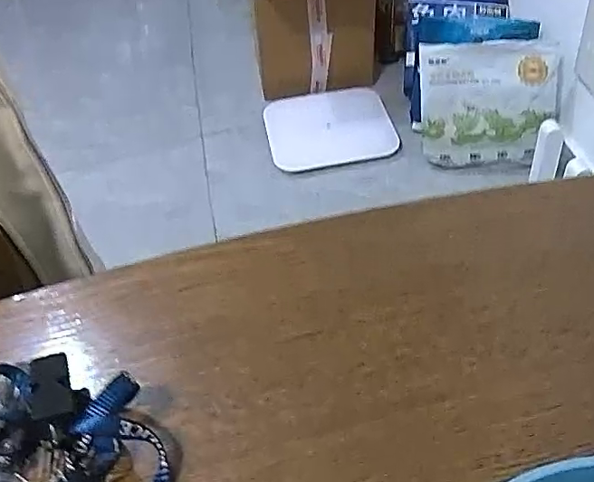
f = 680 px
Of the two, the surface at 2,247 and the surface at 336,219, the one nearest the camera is the surface at 336,219.
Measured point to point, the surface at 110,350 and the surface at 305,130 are 137.8 centimeters apart.
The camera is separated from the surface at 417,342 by 32.1 centimeters.
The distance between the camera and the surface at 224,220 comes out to 151.4 centimeters.
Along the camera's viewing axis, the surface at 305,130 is 167.3 centimeters out.
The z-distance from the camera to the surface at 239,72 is 195.3 centimeters.
